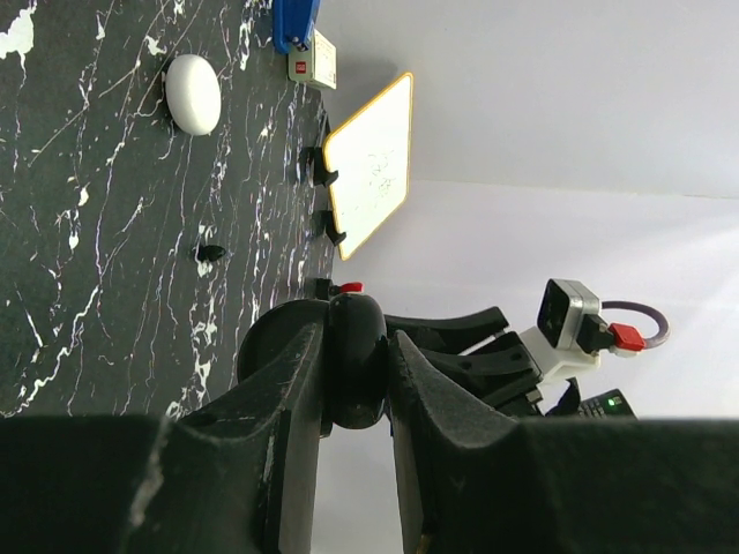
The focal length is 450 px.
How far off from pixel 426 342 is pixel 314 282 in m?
0.440

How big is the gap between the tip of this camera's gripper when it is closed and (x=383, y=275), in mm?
788

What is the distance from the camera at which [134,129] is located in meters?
0.252

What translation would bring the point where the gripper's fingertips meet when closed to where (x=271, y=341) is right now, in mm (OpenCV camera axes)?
(-29, 2, 7)

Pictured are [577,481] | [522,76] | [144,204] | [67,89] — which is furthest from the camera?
[522,76]

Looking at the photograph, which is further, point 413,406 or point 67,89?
point 67,89

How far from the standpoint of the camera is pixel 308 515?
10.6 cm

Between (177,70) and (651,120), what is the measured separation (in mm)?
783

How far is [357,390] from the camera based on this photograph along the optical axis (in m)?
0.133

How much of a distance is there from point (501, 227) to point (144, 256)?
2.642 feet

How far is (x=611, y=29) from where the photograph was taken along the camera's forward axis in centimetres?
60.4

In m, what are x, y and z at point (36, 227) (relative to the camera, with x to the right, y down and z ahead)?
(-0.138, -0.022, 0.190)

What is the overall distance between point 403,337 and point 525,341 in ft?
0.740

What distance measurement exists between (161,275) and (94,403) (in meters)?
0.089

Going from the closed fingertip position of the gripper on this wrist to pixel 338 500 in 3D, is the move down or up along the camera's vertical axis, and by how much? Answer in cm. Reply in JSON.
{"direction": "down", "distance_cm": 37.7}

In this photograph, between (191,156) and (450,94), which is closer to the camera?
(191,156)

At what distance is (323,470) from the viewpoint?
2.713 feet

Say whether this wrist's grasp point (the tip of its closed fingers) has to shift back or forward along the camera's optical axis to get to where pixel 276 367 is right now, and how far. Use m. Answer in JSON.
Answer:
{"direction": "back", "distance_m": 0.044}

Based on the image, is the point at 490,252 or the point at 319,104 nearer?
the point at 319,104

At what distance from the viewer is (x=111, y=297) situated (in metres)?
0.240

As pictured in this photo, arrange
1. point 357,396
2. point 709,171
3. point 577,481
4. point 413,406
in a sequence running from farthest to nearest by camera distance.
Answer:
point 709,171 → point 357,396 → point 413,406 → point 577,481

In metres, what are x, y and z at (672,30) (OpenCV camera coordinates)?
(0.419, -0.336, 0.602)

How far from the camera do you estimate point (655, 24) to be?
23.43 inches

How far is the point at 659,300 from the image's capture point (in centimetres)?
85.5

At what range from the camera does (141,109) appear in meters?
0.257

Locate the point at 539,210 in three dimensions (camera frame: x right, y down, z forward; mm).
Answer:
(377, -147, 952)

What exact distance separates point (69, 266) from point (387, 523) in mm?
750
